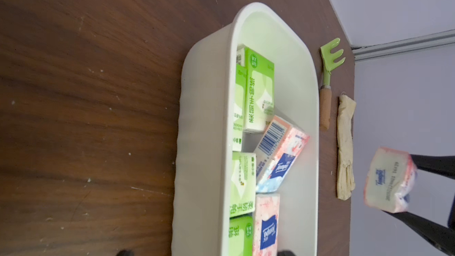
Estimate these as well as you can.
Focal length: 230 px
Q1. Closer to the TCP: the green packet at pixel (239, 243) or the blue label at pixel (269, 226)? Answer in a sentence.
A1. The green packet is the closer one.

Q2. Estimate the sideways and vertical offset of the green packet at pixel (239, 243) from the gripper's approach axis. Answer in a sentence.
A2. The gripper should go 2.5 cm to the right and 9.1 cm down.

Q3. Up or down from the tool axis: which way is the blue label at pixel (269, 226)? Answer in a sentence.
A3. To aim directly at the blue label at pixel (269, 226), the end effector must shift, in its own frame, down.

